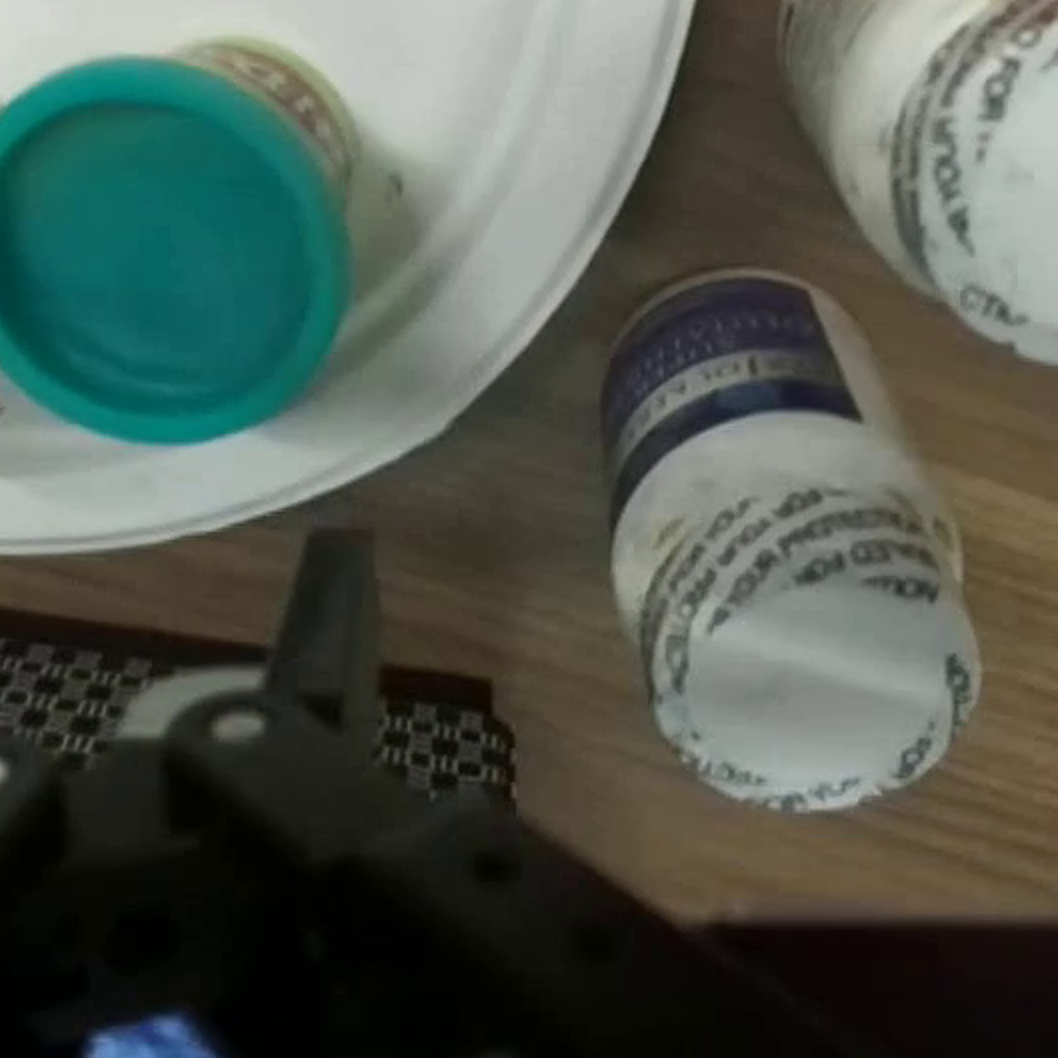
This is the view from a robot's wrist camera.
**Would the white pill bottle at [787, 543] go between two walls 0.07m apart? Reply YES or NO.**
YES

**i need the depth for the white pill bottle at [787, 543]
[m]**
0.173

